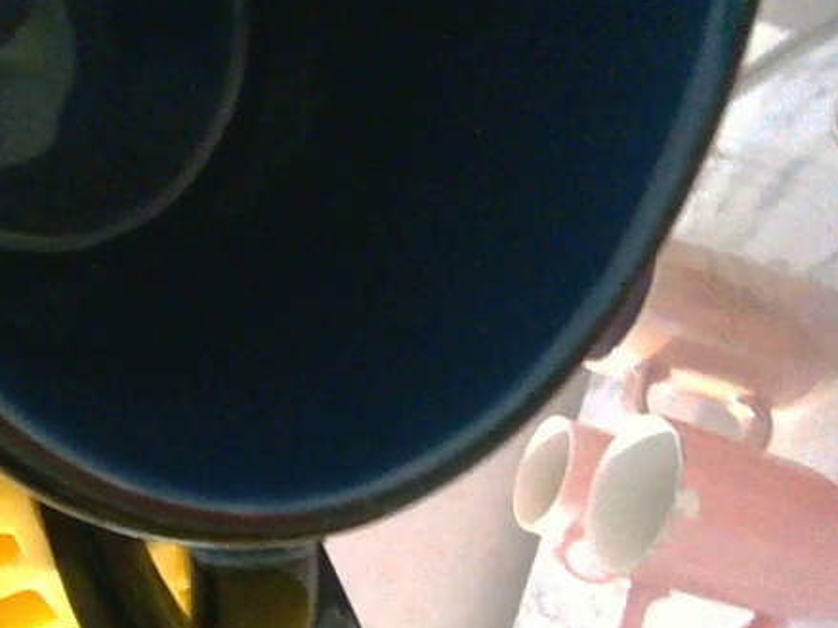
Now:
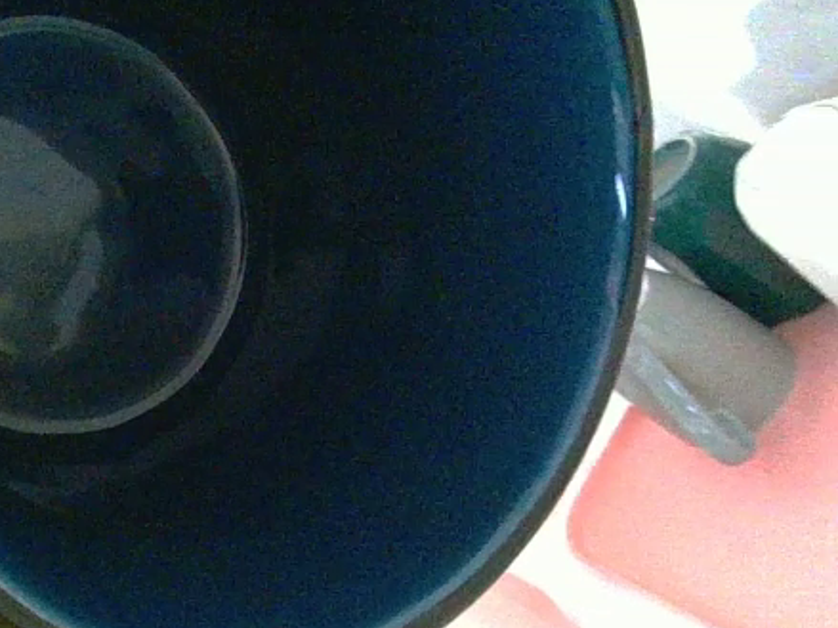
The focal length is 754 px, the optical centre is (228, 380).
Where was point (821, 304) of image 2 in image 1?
out of view
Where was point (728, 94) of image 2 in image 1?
out of view
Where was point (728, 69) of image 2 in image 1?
out of view
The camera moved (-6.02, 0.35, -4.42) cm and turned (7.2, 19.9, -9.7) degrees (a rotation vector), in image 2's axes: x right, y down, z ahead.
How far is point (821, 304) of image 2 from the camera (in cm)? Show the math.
Match in image 1: out of view, so can't triangulate
Estimated depth ≈ 42.6 cm
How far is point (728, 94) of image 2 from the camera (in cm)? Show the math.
Match in image 1: out of view, so can't triangulate
Estimated depth ≈ 51.4 cm
